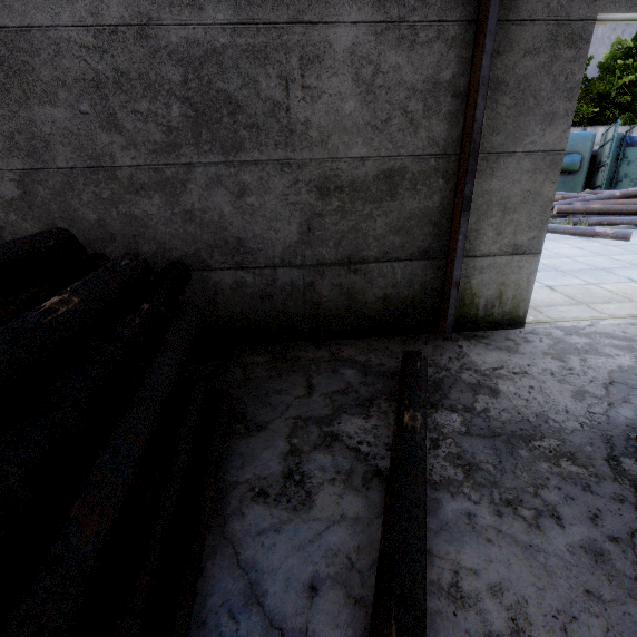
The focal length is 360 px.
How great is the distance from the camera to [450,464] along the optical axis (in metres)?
3.21

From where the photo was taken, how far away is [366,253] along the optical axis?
192 inches

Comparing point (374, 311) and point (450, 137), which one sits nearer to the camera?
point (450, 137)

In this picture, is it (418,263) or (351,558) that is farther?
(418,263)

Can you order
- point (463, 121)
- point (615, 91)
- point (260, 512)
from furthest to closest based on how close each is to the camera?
point (615, 91), point (463, 121), point (260, 512)

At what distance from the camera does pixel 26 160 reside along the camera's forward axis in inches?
160

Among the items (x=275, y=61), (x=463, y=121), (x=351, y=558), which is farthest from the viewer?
(x=463, y=121)

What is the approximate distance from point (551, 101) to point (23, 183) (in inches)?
252

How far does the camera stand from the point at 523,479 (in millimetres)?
3054

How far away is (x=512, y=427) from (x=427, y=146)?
336 cm

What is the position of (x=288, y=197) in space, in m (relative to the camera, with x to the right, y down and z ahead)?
(-0.38, -1.54, 4.49)

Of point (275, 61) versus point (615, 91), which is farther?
point (615, 91)

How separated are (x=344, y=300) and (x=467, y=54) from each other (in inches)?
127

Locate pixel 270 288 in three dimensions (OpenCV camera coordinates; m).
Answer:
(-0.68, -0.42, 4.97)

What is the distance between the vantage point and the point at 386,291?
5141 millimetres

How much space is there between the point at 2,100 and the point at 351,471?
532 cm

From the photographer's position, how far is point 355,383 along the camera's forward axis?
14.3ft

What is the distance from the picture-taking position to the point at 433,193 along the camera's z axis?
15.2 feet

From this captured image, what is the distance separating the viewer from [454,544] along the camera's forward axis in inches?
101

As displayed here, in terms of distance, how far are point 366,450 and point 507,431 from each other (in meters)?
1.43

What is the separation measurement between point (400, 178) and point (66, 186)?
4.08m

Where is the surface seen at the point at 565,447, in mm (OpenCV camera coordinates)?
(2294, 1194, 3376)

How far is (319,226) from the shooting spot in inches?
184
